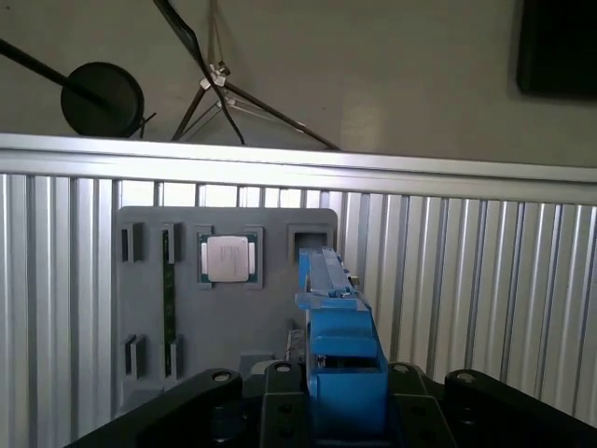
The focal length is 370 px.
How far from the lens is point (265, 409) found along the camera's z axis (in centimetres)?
9.2

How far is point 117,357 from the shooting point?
1.152 feet

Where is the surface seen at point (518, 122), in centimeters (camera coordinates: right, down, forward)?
(72.6, -35.1, 120.7)

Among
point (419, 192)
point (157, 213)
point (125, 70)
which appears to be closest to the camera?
point (157, 213)

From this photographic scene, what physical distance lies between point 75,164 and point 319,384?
34.0 centimetres

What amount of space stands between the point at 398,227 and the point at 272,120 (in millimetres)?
849

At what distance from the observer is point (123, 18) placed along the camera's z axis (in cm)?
111.0

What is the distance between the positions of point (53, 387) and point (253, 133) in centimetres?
90.9

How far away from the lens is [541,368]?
1.286 ft

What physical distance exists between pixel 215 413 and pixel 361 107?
3.852 ft

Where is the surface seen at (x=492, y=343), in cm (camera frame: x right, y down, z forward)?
(20.4, 11.9, 38.4)

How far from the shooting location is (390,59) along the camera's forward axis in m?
1.174

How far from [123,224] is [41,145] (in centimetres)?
11.4

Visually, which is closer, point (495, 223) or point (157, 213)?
point (157, 213)

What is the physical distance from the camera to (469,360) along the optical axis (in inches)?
15.12

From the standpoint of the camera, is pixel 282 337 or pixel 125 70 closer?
pixel 282 337

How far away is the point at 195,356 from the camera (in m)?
0.354

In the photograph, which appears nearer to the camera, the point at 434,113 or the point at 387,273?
the point at 387,273

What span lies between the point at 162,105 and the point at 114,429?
1181 millimetres

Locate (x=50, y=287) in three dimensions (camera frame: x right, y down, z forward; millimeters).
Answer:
(-234, 55, 346)

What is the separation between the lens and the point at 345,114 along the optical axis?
116.6cm

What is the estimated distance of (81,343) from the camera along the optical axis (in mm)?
349

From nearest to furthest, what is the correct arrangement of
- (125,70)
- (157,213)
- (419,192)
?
(157,213) → (419,192) → (125,70)
